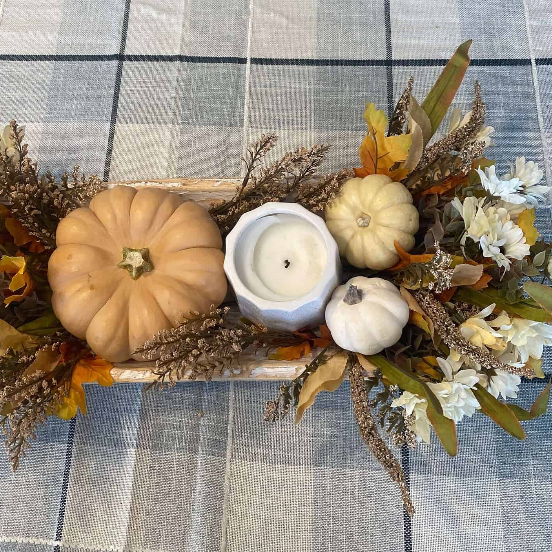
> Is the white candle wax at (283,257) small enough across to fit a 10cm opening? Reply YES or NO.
YES
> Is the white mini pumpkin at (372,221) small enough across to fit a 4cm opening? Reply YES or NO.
NO
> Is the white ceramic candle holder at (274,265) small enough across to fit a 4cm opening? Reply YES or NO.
NO
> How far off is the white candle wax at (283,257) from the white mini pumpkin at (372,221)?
approximately 7.9cm
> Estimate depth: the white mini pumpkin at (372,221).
approximately 53.9cm
